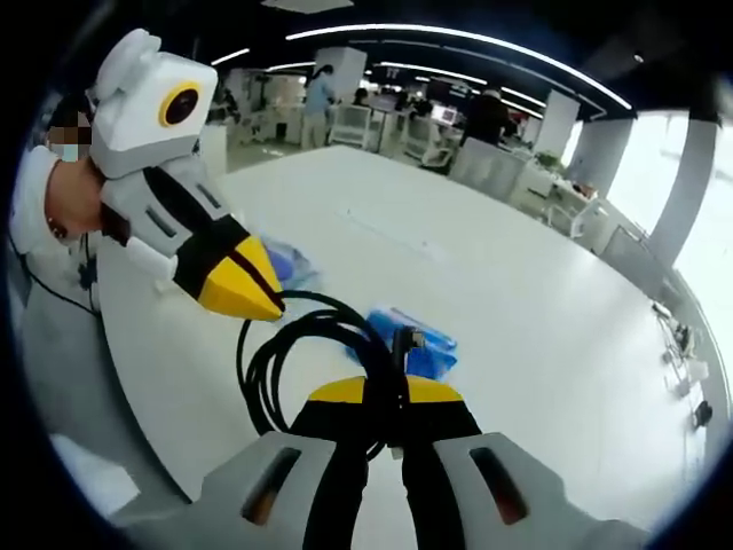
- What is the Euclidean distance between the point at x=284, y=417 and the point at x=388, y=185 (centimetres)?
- 72.2 centimetres
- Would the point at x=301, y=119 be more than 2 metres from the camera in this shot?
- yes
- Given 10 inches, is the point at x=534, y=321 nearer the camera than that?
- no
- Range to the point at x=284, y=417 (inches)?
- 8.5 inches
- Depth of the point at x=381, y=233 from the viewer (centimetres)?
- 53.0 centimetres
